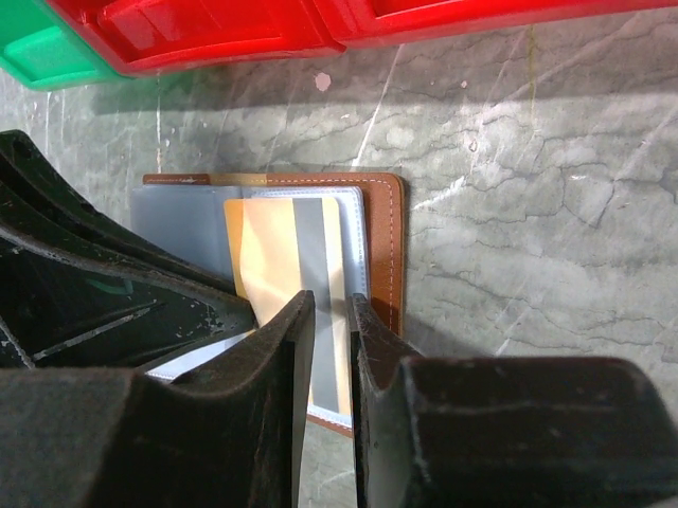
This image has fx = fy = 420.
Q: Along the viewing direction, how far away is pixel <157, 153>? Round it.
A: 23 centimetres from the camera.
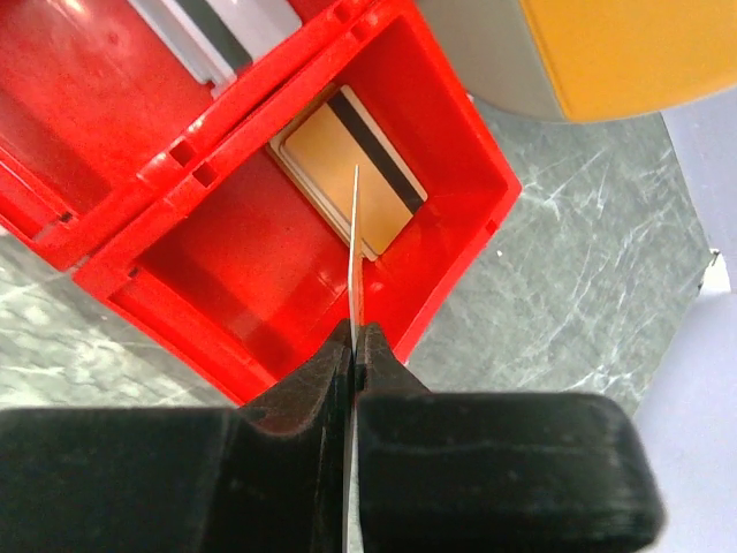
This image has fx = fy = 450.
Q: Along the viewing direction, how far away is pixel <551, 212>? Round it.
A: 38 centimetres from the camera.
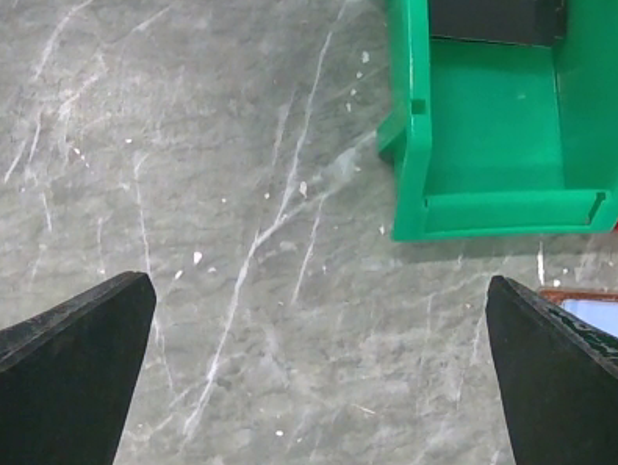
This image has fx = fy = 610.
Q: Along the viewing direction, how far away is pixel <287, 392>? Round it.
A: 33 centimetres from the camera.
